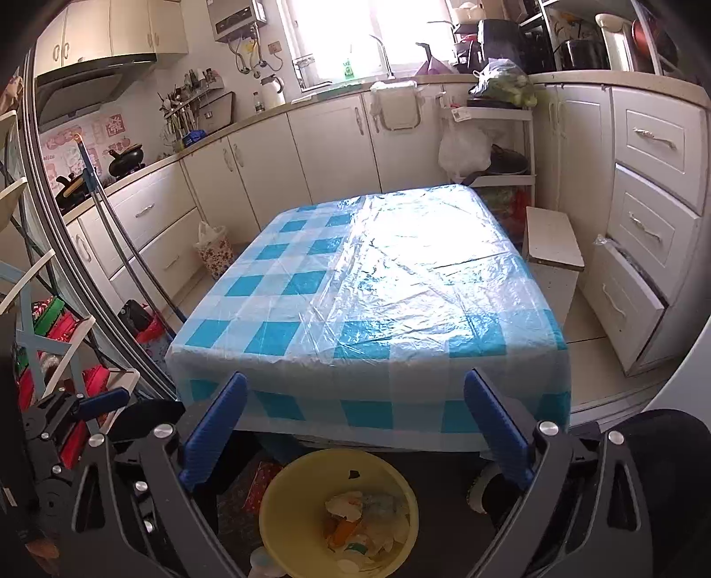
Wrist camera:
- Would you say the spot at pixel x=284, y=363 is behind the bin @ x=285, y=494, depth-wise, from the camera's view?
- No.
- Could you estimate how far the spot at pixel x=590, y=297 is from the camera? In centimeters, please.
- 63.2 centimeters.
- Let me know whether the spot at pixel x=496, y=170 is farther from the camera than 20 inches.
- Yes.
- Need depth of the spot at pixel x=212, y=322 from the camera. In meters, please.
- 0.355 meters.
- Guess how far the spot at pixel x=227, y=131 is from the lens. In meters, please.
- 1.143 meters.
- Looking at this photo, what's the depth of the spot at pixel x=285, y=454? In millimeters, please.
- 541 millimeters.
